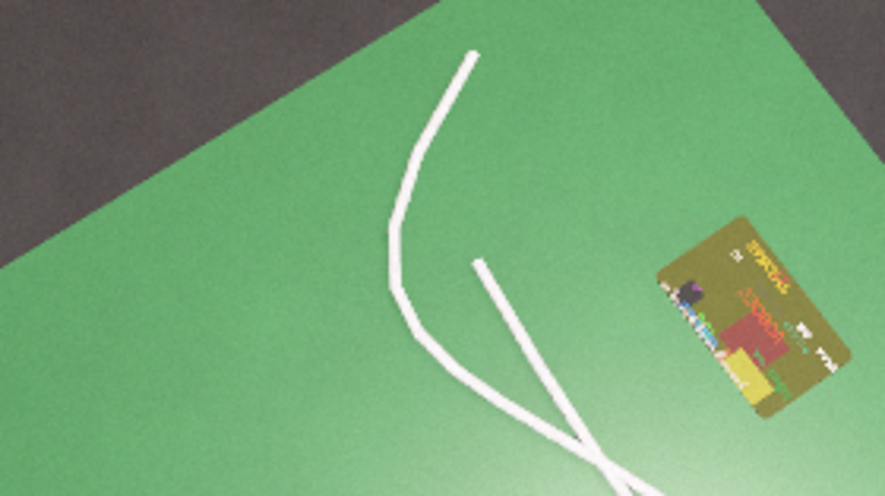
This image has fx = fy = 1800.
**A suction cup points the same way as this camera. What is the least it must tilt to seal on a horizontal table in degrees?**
17

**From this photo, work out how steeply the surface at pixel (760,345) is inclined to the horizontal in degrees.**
0

